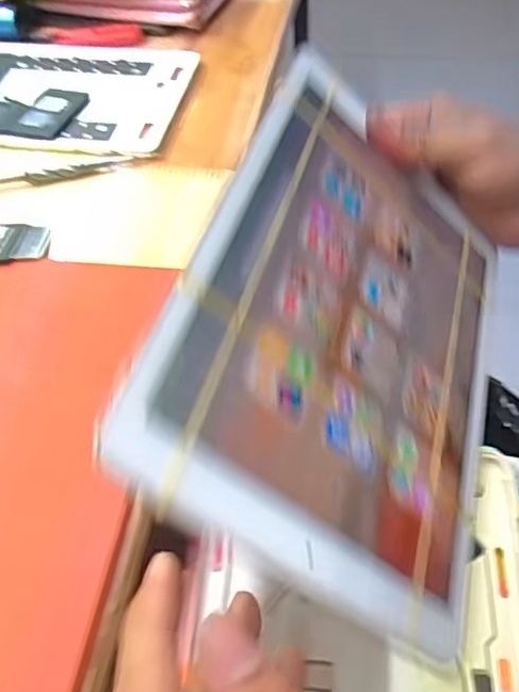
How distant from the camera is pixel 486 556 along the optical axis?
1.151ft

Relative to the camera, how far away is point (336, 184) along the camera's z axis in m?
0.285

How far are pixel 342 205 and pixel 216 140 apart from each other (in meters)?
0.157

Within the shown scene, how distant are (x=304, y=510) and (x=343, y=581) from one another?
0.093 ft

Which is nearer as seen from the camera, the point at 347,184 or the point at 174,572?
the point at 174,572

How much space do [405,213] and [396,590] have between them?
0.181 metres

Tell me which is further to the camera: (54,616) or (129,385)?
(54,616)

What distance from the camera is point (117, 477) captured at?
18.1 cm

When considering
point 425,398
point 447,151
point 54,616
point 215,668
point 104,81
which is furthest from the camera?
point 104,81

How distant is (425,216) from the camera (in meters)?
0.329

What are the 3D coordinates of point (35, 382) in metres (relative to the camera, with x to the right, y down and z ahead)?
(-0.106, 0.017, 0.297)

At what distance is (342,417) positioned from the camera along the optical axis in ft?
0.801

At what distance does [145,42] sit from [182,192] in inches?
6.71

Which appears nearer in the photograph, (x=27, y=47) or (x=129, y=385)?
(x=129, y=385)

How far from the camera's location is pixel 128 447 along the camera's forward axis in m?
0.185

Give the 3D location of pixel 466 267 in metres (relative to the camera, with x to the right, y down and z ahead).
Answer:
(0.116, -0.044, 0.340)

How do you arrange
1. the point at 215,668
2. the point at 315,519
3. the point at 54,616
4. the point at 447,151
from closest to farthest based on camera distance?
the point at 215,668, the point at 315,519, the point at 54,616, the point at 447,151

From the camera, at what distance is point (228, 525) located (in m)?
0.198

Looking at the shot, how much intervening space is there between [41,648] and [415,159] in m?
0.277

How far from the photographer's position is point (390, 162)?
12.47 inches

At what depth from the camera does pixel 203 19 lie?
465 mm

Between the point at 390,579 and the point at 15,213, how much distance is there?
29.1 cm

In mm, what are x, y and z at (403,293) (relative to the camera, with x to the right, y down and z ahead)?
(70, -25, 296)
